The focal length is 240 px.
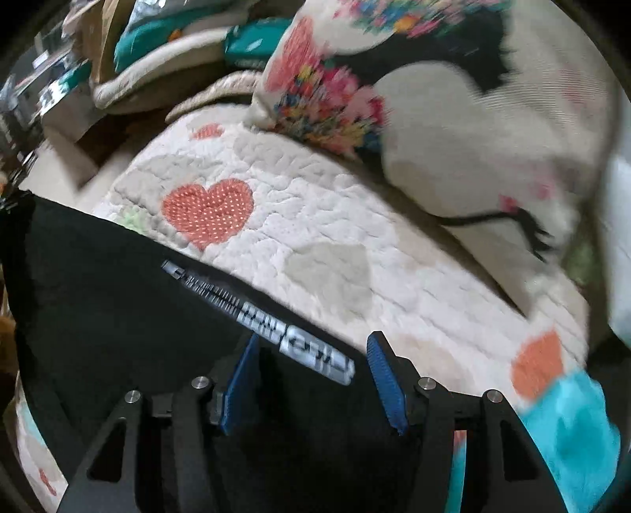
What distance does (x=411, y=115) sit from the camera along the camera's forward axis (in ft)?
0.438

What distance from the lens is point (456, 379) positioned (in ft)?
0.480

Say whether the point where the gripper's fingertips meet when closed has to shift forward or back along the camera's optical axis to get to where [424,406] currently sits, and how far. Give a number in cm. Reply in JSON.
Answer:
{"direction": "back", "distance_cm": 6.4}

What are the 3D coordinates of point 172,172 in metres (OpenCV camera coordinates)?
(-0.150, -0.107, 0.214)

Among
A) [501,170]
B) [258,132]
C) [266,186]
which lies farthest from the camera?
[258,132]

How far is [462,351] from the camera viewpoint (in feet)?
0.511

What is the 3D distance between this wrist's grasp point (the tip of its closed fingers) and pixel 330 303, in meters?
0.047

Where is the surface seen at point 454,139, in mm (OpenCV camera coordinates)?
(96, -89, 126)

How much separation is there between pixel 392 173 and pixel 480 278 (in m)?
0.121

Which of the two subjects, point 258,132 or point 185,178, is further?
point 258,132

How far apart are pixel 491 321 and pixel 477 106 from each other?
0.554ft

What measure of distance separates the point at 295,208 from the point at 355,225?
5.2 centimetres

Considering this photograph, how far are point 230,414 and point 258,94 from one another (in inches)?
11.49

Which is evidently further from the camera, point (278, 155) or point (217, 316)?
point (278, 155)

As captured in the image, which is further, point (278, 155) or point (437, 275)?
point (278, 155)

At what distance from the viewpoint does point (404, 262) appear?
0.185 meters

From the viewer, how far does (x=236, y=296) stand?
15.5 cm

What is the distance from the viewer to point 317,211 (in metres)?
0.200

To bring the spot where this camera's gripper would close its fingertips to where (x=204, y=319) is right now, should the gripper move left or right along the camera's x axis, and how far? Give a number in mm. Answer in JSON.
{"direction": "left", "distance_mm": 69}

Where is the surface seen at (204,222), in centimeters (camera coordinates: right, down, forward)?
(-9.2, -4.2, 19.1)

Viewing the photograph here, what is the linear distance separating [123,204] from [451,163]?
12.24 inches

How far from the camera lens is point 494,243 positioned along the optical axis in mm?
147

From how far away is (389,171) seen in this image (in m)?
0.176

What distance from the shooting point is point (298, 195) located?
20.5cm

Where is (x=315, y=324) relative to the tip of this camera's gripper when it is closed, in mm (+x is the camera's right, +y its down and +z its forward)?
(1, -2, 29)

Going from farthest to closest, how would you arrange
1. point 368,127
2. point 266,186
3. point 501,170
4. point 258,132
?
1. point 258,132
2. point 266,186
3. point 368,127
4. point 501,170

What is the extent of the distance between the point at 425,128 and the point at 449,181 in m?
0.042
